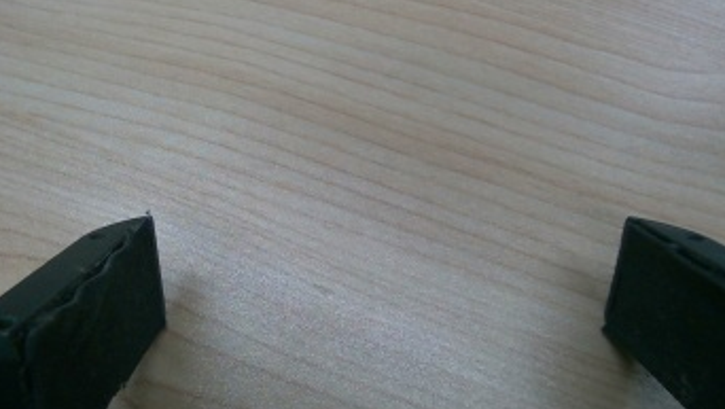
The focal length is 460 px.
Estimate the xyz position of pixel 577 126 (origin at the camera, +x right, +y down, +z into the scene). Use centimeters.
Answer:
(5.5, -2.0, 11.9)

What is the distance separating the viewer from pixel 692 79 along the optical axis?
12.7cm

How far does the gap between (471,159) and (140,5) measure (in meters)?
0.11

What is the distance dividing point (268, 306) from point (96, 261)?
0.128 feet

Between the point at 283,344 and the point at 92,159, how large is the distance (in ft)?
0.22

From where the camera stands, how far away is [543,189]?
11.1cm

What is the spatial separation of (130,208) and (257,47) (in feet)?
0.19

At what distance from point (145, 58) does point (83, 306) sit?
0.09m

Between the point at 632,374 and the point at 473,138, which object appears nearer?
the point at 632,374

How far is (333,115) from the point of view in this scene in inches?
4.70

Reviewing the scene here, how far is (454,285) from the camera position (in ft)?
0.33

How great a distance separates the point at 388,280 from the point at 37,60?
11.6 cm

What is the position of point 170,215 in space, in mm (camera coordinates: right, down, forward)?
(-45, 2, 106)

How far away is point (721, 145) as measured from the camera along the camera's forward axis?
0.12m

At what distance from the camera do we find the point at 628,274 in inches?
3.14

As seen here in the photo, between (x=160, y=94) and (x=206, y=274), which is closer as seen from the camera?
(x=206, y=274)

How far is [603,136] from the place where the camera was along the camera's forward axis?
0.388 ft

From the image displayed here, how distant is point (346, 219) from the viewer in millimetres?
106

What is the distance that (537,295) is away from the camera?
0.326 ft

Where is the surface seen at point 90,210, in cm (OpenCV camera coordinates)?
(-6.4, 0.1, 10.5)

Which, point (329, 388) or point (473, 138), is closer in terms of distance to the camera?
point (329, 388)
